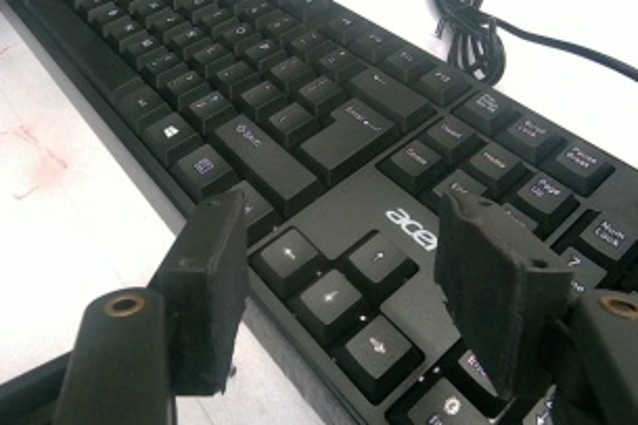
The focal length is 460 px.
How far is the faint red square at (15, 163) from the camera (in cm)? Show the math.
Real size ≈ 2.4 cm
Edge pixels: (0, 183), (34, 140)
Size in the image = √((34 - 0)² + (183 - 140)²) = 55 px
Depth = focal length × real size / size in the image = 460 × 2.4 / 55 = 20.1 cm
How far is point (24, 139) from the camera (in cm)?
20.4
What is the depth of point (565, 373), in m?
0.067
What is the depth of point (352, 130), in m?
0.168
